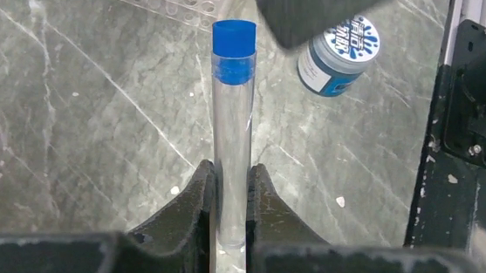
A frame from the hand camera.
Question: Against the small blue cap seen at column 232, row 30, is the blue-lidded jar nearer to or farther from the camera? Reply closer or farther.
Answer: Farther.

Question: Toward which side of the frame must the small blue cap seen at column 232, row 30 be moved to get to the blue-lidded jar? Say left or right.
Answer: Right.

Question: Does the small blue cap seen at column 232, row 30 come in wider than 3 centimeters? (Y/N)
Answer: N.

